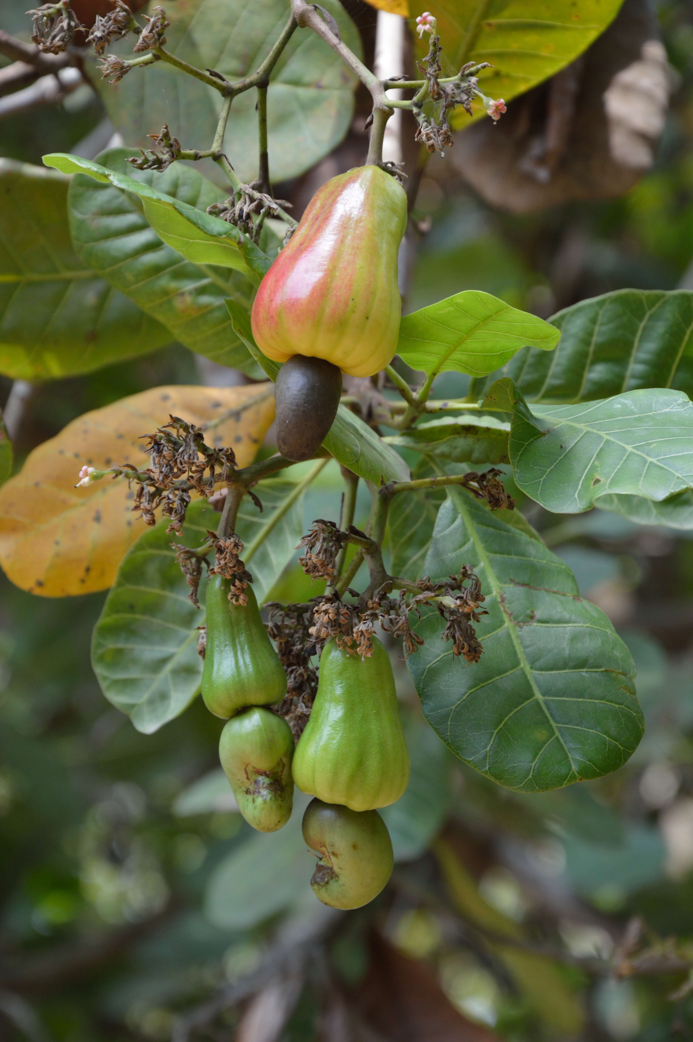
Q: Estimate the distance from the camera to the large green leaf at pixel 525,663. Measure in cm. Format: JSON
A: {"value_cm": 42.6}
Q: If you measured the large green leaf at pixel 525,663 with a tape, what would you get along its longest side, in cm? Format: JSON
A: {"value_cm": 10.8}
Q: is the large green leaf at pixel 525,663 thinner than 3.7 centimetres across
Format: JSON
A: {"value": false}
